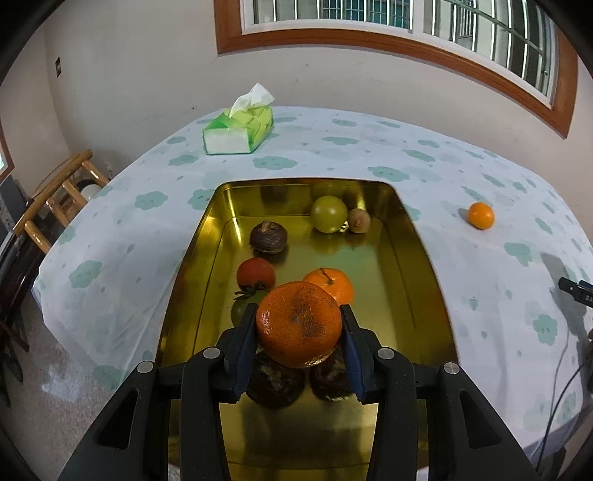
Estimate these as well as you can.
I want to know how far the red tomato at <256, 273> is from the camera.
16.8 centimeters

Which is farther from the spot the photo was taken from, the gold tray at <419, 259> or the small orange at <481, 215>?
the small orange

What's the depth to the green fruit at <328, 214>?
21.1 centimeters

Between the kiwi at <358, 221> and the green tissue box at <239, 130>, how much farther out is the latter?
11.6 centimeters

